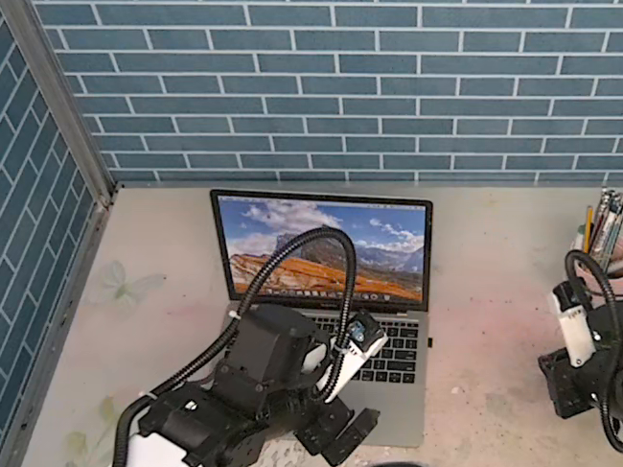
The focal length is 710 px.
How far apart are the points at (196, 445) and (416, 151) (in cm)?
77.2
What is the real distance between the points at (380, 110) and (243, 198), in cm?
31.0
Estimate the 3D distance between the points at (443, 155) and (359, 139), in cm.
14.8
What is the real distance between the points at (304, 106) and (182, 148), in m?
0.242
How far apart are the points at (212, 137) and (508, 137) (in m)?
0.502
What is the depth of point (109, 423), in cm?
95.4
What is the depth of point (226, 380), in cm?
61.2
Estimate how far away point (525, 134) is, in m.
1.188
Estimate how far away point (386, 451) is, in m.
0.929
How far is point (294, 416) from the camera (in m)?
0.667
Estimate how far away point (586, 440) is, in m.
0.941
